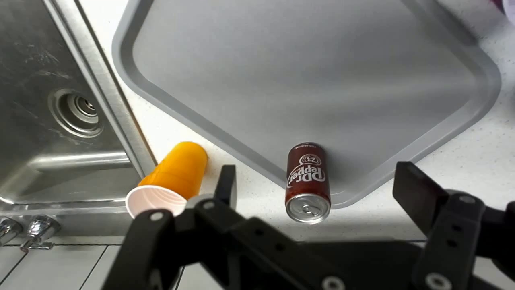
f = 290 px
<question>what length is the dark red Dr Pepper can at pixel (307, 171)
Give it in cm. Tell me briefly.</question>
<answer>11.4 cm.</answer>
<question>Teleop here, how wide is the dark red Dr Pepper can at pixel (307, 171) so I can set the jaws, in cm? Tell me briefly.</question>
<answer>Best guess: 5.3 cm.</answer>
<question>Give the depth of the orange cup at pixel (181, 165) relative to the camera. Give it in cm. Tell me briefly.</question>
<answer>Depth: 40.2 cm.</answer>
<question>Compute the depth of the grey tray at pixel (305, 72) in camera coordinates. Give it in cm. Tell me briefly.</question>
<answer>Close to 36.7 cm.</answer>
